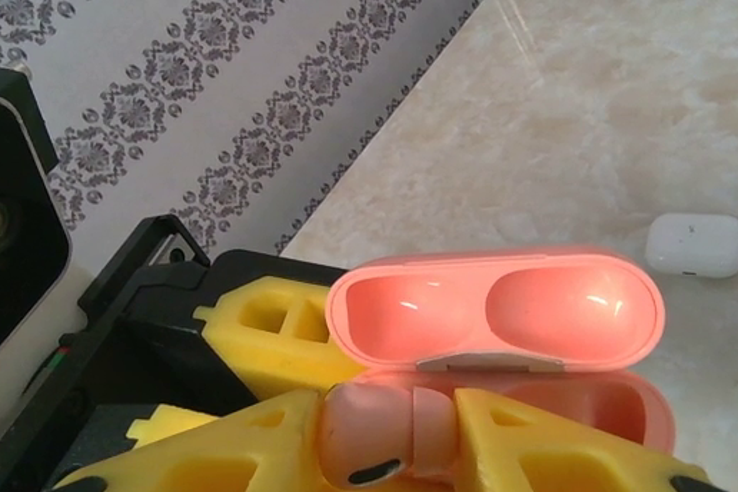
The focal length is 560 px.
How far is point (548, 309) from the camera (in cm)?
9.9
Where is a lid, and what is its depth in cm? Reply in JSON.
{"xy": [564, 308], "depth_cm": 9.8}
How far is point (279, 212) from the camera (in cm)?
70.4
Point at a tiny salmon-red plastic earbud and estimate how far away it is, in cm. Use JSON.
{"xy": [382, 432], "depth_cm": 8.2}
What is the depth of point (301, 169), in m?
0.709
